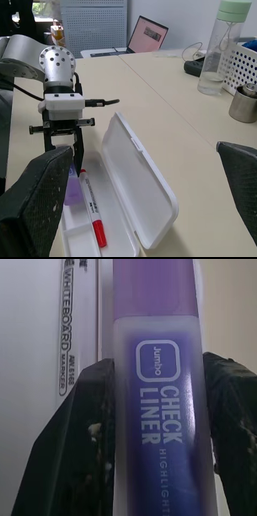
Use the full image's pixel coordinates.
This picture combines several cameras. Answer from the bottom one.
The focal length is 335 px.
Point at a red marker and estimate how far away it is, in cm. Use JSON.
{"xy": [73, 304], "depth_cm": 12.6}
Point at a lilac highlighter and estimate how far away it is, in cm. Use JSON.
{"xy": [157, 390], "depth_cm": 8.1}
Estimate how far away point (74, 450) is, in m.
0.062
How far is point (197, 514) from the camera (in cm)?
7.4
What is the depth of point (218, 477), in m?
0.088
